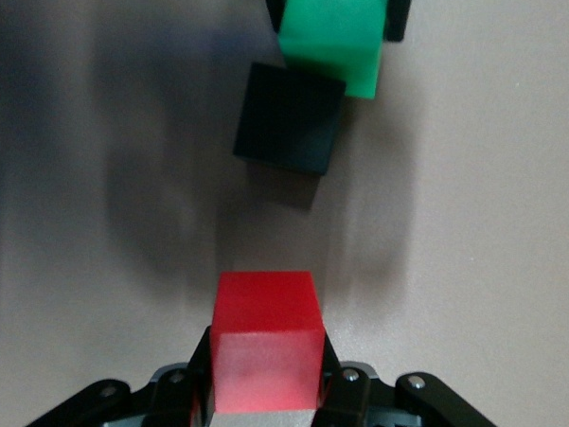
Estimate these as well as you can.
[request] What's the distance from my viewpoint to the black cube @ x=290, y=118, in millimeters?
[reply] Looks like 143 millimetres.
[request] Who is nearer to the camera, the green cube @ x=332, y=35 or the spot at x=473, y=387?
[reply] It's the green cube @ x=332, y=35.
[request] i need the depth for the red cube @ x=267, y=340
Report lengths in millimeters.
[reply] 121 millimetres, roughly.
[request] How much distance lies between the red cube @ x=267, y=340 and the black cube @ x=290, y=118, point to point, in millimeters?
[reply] Looks like 82 millimetres.
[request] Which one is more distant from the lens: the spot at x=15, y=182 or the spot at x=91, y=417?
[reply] The spot at x=15, y=182 is further away.
